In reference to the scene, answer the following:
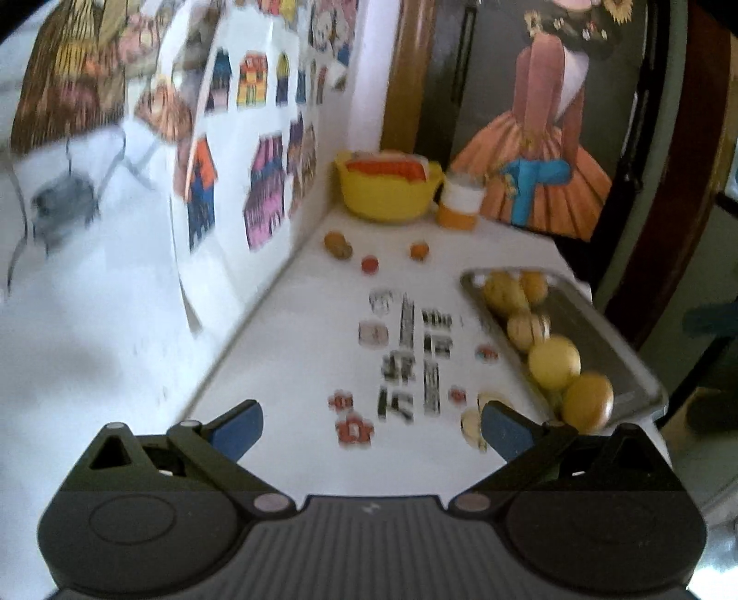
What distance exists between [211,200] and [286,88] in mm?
143

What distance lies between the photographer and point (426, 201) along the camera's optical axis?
588 mm

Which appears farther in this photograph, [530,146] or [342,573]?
[530,146]

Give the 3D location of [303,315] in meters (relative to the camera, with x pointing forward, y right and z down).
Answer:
(0.373, -0.076, -0.006)

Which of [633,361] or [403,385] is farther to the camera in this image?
[633,361]

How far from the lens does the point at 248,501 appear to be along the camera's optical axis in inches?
2.31

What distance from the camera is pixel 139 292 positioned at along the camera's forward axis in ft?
0.567

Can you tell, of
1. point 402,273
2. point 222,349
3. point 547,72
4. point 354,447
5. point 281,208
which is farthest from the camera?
point 547,72

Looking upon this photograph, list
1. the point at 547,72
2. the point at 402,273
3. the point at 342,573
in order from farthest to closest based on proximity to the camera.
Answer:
the point at 547,72 → the point at 402,273 → the point at 342,573

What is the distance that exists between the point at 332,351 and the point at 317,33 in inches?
15.66

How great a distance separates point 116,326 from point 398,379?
24.2 centimetres

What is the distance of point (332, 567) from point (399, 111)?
0.753 m

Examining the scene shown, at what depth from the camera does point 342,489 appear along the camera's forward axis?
0.225m

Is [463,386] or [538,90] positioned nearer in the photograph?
[463,386]

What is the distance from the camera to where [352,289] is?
0.428m

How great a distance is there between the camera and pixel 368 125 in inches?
25.80

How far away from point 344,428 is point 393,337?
0.129 m

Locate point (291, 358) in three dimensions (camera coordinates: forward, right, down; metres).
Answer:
(0.320, -0.077, 0.036)

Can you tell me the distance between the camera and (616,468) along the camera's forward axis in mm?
62

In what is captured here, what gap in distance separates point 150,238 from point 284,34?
0.228 m

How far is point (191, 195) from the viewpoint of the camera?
0.201 meters

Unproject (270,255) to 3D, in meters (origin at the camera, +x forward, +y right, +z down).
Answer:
(0.351, -0.108, -0.070)

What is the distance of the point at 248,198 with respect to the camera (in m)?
0.278
